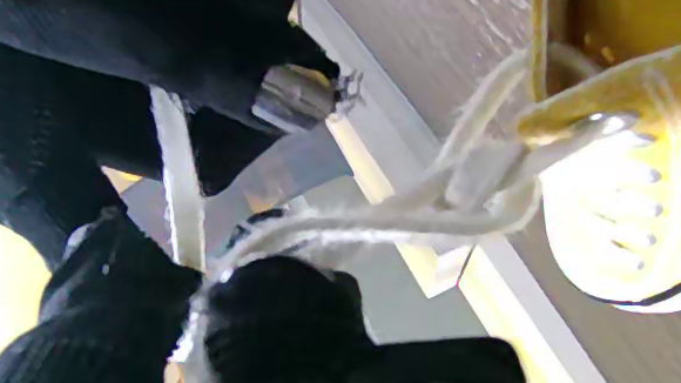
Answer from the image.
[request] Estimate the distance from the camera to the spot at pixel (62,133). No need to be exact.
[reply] About 13 centimetres
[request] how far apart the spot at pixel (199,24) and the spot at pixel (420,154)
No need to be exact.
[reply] About 50 centimetres
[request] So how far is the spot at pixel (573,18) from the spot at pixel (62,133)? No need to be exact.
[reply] About 10 centimetres
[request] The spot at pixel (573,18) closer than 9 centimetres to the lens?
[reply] No
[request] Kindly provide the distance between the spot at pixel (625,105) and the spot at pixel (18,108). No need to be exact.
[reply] About 11 centimetres
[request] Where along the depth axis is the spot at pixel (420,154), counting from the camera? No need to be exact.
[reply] About 60 centimetres
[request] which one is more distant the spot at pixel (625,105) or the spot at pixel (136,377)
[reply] The spot at pixel (625,105)
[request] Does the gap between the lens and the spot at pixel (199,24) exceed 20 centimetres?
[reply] No
